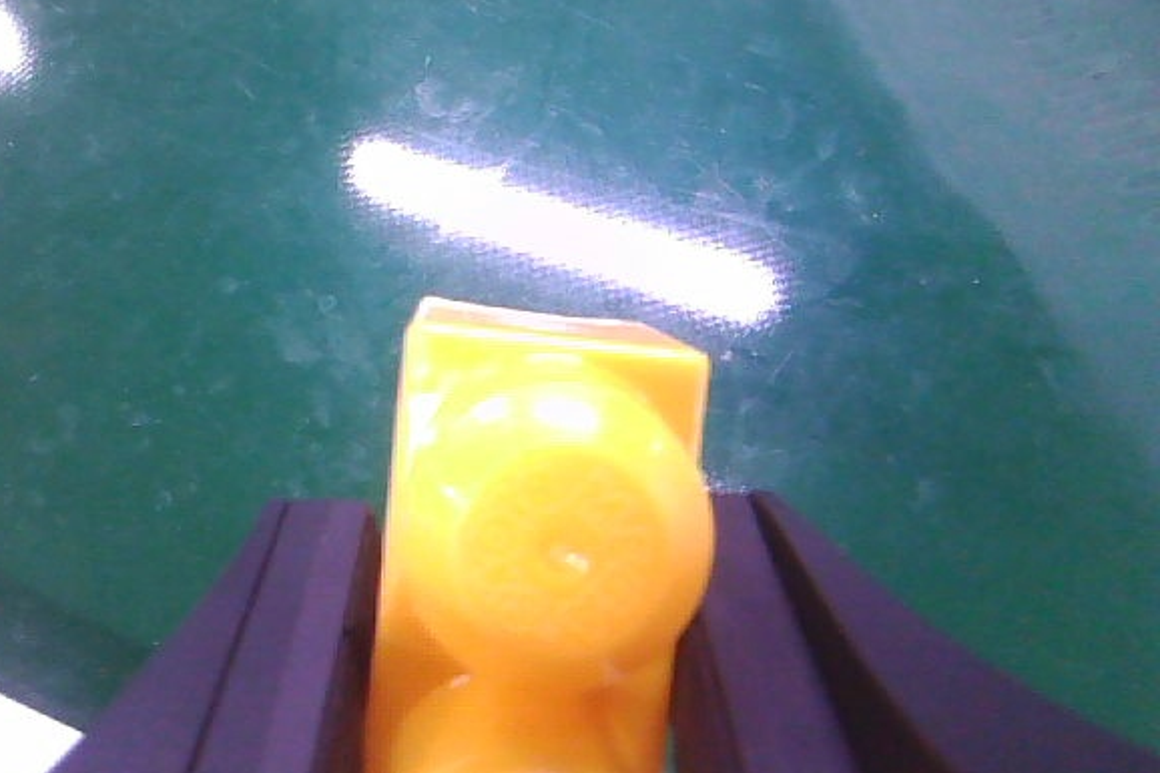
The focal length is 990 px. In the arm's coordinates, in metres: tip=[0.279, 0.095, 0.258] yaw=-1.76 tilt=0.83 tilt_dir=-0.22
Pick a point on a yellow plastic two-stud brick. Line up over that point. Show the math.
Yellow plastic two-stud brick: at (548, 460)
Where the gripper would land: (520, 552)
Error right in the picture ≈ 0.001 m
Error up in the picture ≈ 0.001 m
Picture right, in the arm's axes = (cos(yaw), sin(yaw)) = (cos(-1.76), sin(-1.76)) = (-0.188, -0.982)
Picture up, in the arm's axes = (-sin(yaw), cos(yaw)) = (0.982, -0.188)
Move = error right * picture right + error up * picture up = 0.001 * (-0.188, -0.982) + 0.001 * (0.982, -0.188) = (0.001, -0.001) m
New position = tip + move = (0.279, 0.095) + (0.001, -0.001) = (0.280, 0.094) m
Distance to move = sqrt(0.001^2 + (-0.001)^2) = 0.001 m
Lined up before the move (within 0.02 m)? 0.001 < 0.02, so yes
